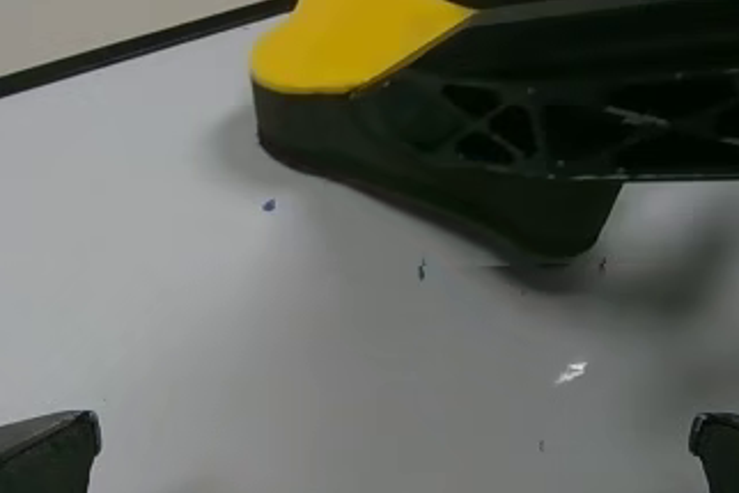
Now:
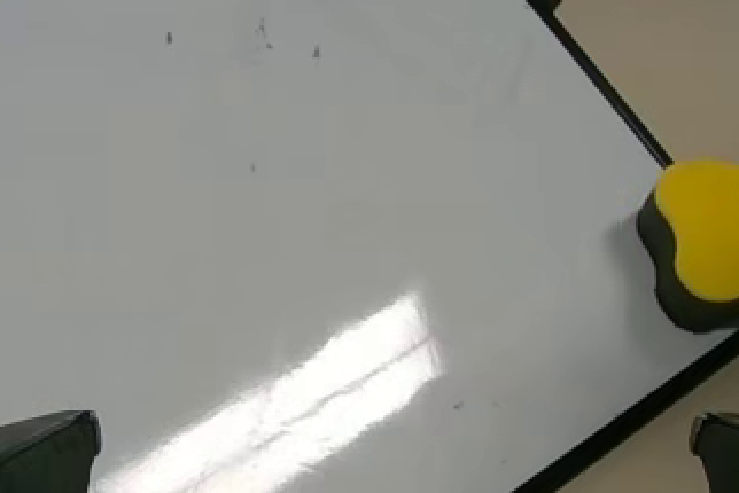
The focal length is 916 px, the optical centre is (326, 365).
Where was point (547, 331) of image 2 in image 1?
out of view
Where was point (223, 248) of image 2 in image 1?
out of view
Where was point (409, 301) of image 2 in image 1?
out of view
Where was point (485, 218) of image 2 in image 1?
out of view
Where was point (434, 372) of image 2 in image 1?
out of view
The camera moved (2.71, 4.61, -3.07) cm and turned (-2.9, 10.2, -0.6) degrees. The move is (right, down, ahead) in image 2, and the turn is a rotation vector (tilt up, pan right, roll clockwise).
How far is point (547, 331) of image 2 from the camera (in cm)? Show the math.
In image 1: out of view, so can't triangulate
Estimated depth ≈ 19.9 cm
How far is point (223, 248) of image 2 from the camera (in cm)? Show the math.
In image 1: out of view, so can't triangulate
Estimated depth ≈ 17.8 cm
